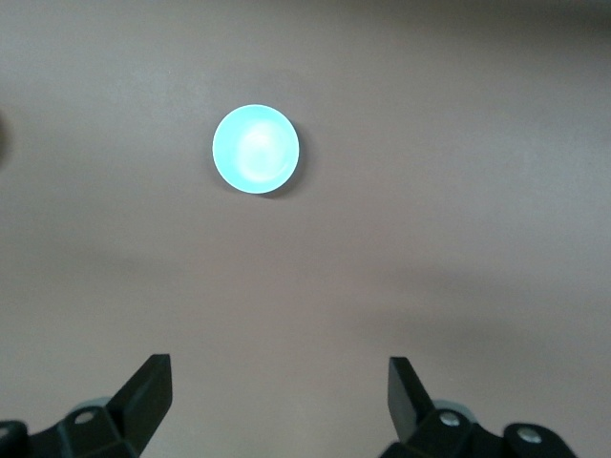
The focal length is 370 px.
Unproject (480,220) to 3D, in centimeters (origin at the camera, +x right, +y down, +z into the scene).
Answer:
(25.9, -1.4, 55.2)

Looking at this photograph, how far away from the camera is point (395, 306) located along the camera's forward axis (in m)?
0.58

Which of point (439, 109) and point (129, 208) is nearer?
point (439, 109)

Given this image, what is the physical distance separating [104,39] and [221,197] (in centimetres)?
28.4

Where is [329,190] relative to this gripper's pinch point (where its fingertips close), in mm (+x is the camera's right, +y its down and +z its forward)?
(44, -120, 392)

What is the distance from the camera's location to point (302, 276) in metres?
0.58

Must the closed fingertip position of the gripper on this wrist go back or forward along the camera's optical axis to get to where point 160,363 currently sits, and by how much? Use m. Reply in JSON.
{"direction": "back", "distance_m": 0.024}

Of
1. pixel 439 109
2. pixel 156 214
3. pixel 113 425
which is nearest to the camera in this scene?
pixel 113 425

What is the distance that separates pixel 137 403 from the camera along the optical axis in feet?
0.39

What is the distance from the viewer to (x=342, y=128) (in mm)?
541

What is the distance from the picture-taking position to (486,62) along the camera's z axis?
51.8cm

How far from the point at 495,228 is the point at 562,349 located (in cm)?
22.7

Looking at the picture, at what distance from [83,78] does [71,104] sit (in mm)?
43

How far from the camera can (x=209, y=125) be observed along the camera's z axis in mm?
549

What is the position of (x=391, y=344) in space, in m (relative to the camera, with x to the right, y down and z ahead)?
(0.134, 0.183, 0.589)

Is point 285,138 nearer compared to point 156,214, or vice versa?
point 285,138

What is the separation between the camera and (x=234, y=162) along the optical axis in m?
0.54

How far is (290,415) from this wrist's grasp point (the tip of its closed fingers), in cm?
51.7

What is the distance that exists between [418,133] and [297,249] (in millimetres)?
249

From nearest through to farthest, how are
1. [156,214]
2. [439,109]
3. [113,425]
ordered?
[113,425] < [439,109] < [156,214]

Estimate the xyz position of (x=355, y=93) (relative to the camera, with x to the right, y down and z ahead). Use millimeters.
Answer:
(69, -199, 533)

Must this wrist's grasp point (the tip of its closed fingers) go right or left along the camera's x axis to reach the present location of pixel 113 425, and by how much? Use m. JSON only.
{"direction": "left", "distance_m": 0.046}

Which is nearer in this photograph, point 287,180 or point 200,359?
point 287,180

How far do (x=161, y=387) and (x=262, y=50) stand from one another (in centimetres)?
50.4

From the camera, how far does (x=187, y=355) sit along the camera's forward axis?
608 millimetres

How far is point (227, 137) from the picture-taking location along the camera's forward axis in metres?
0.53

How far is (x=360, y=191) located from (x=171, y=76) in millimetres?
326
